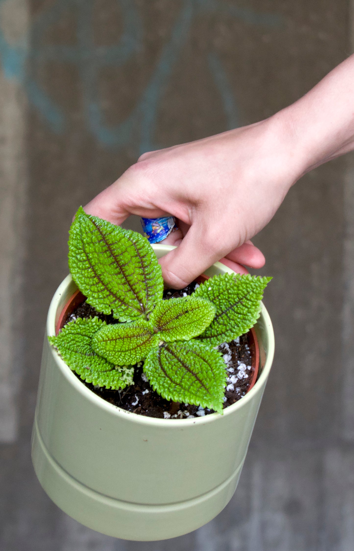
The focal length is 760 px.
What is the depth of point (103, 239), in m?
0.43
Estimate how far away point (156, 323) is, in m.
0.45
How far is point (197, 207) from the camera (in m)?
0.49
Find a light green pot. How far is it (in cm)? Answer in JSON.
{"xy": [137, 449], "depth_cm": 40.6}
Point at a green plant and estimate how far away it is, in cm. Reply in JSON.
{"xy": [151, 318], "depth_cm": 44.5}
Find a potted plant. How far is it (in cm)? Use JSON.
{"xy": [167, 357], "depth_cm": 42.7}
